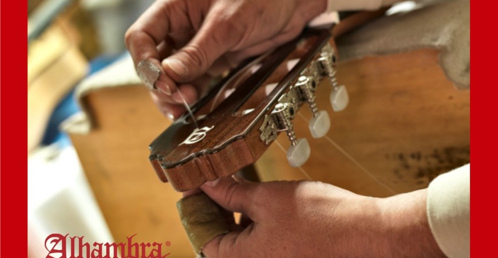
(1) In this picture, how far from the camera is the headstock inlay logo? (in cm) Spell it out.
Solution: Fifty-two centimetres.
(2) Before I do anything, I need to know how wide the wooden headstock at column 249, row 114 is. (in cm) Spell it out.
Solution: Eight centimetres.
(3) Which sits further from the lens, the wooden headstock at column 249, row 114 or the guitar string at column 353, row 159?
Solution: The guitar string.
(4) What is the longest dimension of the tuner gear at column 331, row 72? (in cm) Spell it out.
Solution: Five centimetres.
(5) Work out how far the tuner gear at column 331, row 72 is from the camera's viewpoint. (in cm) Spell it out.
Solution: Fifty-eight centimetres.
